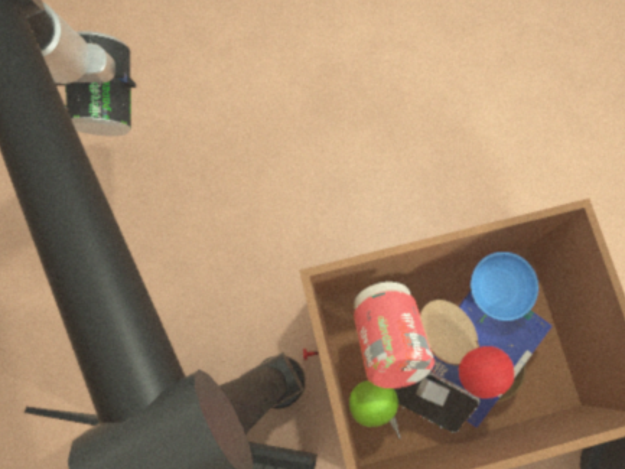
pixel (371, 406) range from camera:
0.673 m
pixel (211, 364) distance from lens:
0.845 m
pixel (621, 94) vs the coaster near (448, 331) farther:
pixel (621, 94)
